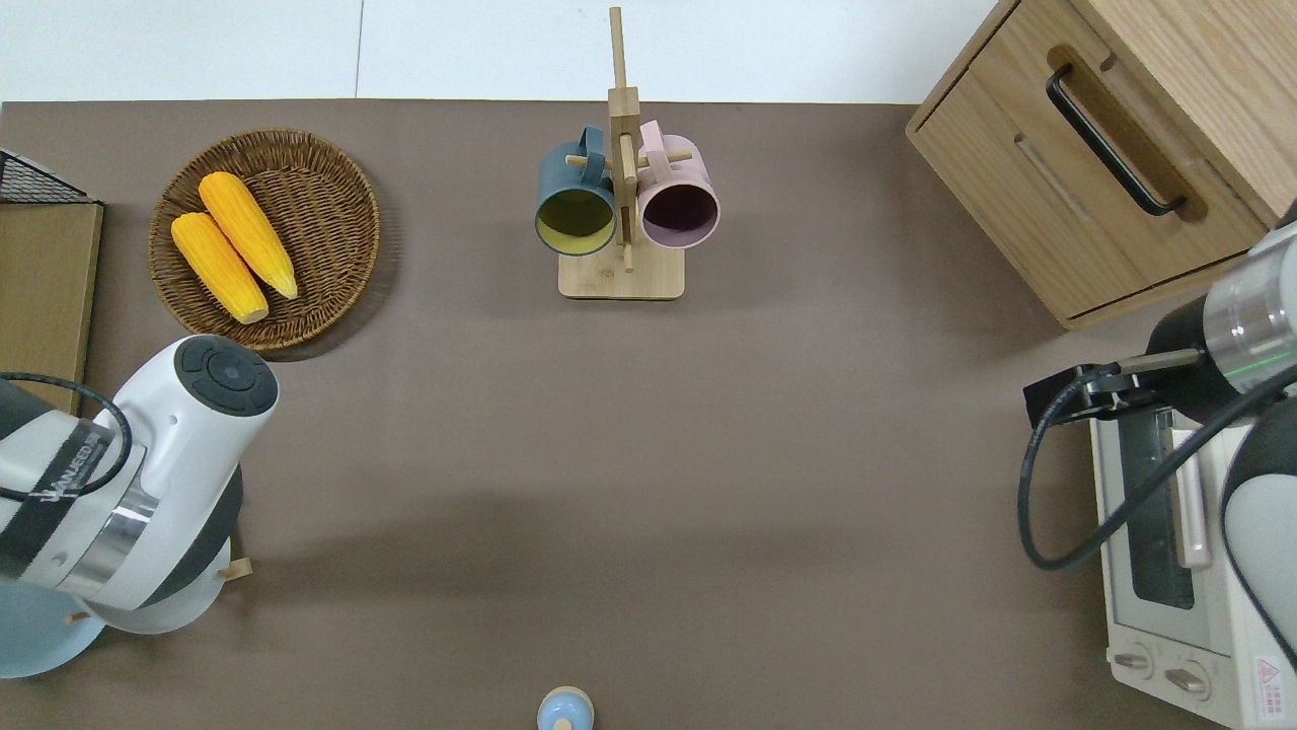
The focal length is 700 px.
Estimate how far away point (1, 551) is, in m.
0.39
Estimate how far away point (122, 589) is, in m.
0.42
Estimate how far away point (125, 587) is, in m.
0.42
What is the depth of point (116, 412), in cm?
46.8
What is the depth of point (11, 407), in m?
0.40
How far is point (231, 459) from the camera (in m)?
0.47
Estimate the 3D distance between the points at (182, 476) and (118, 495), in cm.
3.4
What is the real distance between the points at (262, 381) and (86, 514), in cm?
12.4
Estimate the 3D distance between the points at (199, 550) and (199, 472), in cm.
4.8
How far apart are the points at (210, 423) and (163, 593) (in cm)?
10.8
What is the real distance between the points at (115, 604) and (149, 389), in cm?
13.2
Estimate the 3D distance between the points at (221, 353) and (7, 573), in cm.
16.5
